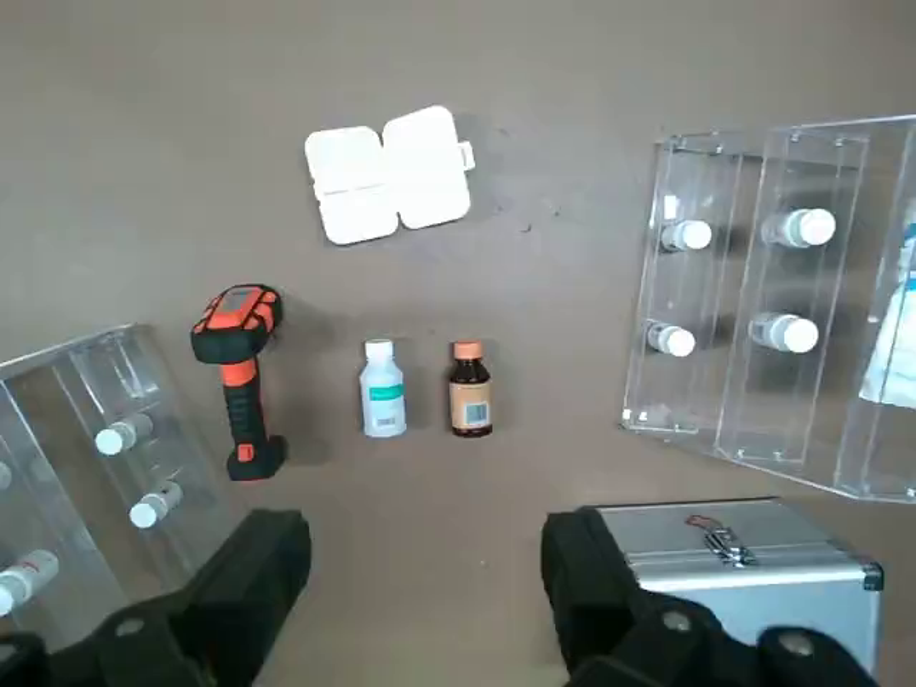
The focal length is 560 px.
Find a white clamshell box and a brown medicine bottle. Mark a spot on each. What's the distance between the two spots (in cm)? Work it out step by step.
White clamshell box: at (390, 175), depth ≈ 55.6 cm
Brown medicine bottle: at (468, 388), depth ≈ 57.5 cm
Difference in the image plane ≈ 23.0 cm
Depth difference = 57.5 − 55.6 = 1.9 cm
Straight-line distance = √(difference in the image plane² + depth difference²) = √(23.0² + 1.9²) = 23.1 cm
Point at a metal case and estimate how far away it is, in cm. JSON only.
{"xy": [730, 538], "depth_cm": 55.1}
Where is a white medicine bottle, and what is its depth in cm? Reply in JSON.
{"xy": [379, 388], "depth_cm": 57.1}
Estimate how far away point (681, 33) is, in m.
0.558
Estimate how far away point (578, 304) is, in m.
0.602
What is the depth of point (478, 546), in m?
0.647
